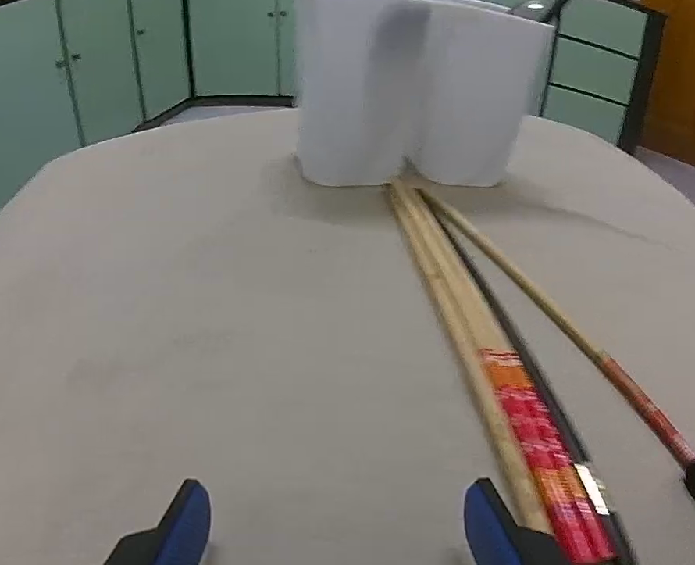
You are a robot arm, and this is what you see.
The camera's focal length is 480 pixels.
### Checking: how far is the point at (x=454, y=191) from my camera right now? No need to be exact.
Depth: 30 cm.

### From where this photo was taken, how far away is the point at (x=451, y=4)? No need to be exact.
Around 22 cm.

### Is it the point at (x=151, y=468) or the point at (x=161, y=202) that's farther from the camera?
The point at (x=161, y=202) is farther.

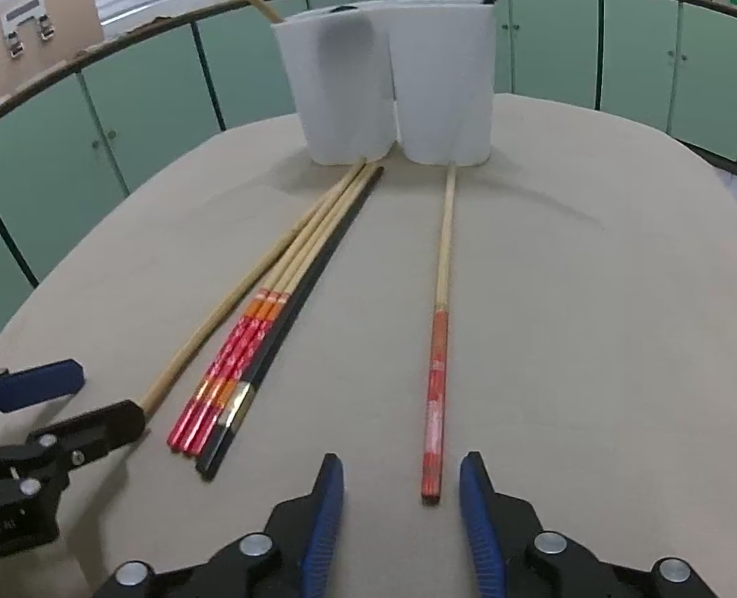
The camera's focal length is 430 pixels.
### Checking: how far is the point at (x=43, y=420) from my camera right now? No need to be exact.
Depth: 17 cm.

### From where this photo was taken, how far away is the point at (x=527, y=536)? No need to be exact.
Around 7 cm.

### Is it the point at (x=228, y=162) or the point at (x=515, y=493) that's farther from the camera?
The point at (x=228, y=162) is farther.

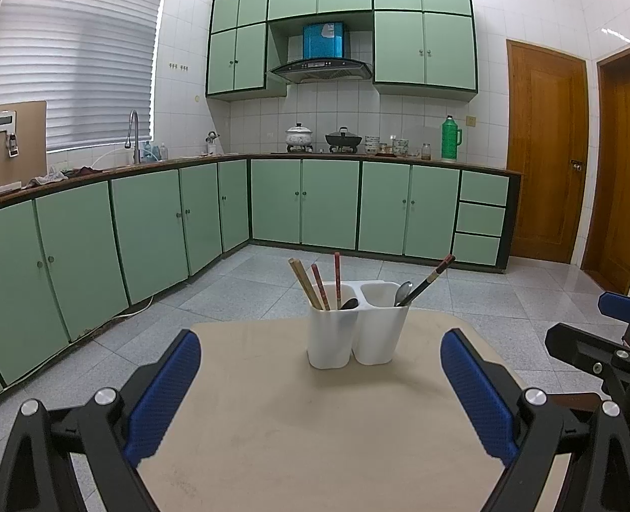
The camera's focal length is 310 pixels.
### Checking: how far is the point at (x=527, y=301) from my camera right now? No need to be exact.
Depth: 166 cm.

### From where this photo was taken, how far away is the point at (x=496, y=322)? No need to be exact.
Around 146 cm.

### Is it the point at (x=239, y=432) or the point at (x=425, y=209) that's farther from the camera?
The point at (x=425, y=209) is farther.

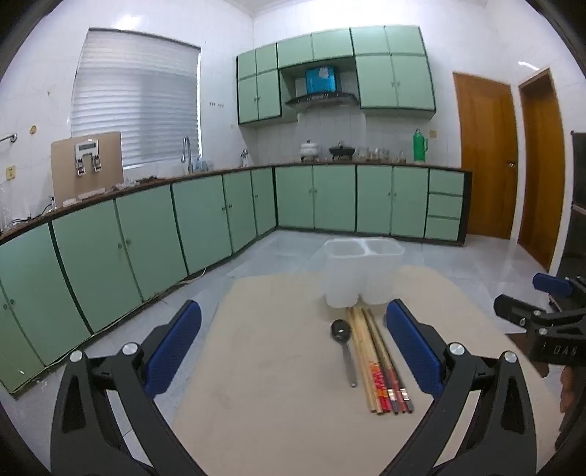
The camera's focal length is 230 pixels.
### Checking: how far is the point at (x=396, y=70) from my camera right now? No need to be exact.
Depth: 160 cm.

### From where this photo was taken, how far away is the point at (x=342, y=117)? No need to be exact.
Around 245 cm.

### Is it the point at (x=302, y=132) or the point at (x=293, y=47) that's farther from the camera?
The point at (x=302, y=132) is farther.

